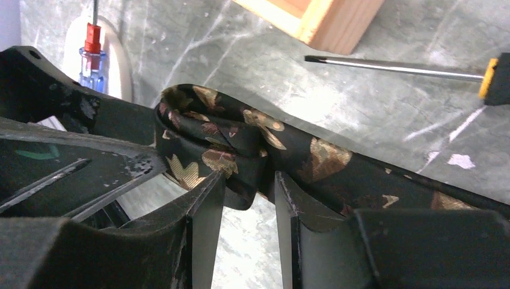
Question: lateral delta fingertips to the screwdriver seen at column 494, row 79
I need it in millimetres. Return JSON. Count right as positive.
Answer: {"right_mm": 84}

